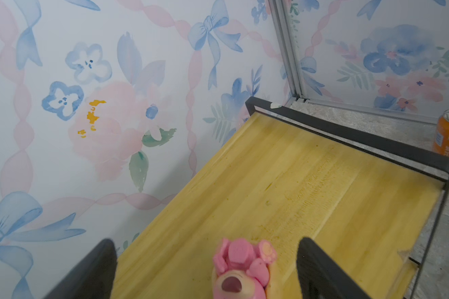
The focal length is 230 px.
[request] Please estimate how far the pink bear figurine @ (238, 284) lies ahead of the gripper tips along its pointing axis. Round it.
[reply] 1 inch
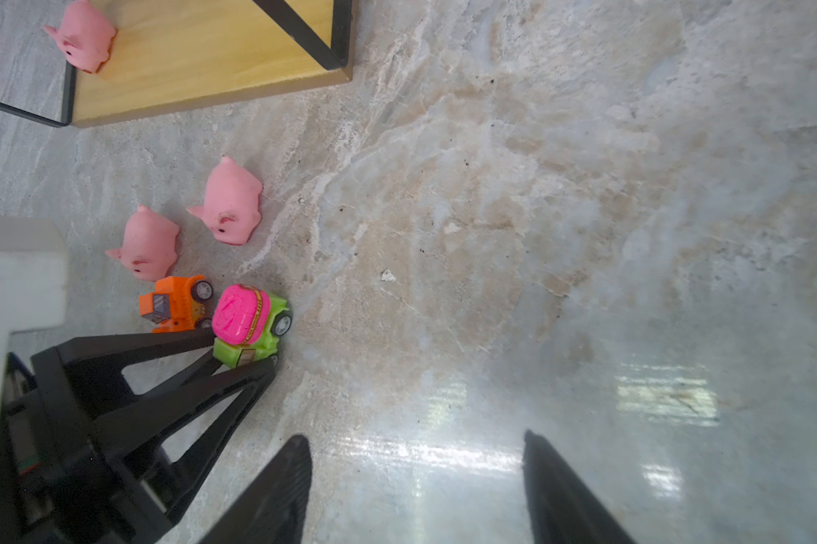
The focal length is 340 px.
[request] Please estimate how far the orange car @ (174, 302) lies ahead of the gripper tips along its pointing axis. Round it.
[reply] 5 inches
